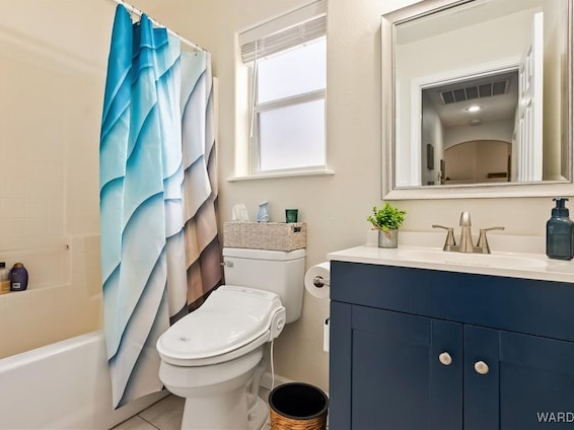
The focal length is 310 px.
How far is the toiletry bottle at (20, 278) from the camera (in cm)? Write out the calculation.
Edge pixels: (18, 262), (18, 291)
Physical size: about 16.4 cm
Size in pixels = 291 - 262 = 29 px
Depth = focal length * physical size / size in pixels = 310 * 16.4 / 29 = 175.3 cm
